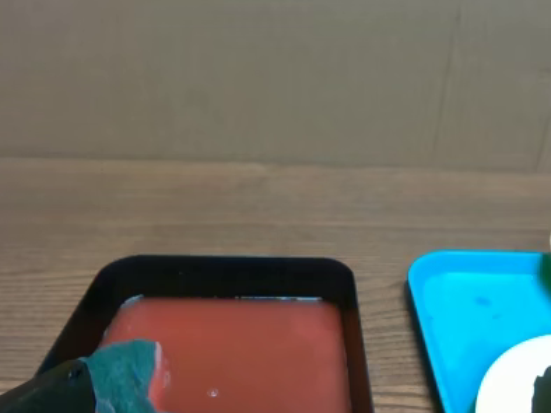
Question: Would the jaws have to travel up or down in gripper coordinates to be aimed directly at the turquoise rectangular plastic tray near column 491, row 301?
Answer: Down

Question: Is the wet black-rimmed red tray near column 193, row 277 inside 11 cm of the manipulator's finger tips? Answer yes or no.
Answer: No

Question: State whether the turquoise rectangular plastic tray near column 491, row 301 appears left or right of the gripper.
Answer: Right

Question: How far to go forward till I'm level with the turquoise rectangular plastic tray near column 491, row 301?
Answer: About 23.6 cm

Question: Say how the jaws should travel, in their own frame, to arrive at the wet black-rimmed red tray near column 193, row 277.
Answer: Left by 9.5 cm, down by 12.2 cm, forward by 23.1 cm

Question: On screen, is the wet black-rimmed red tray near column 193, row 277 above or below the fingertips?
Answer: Above

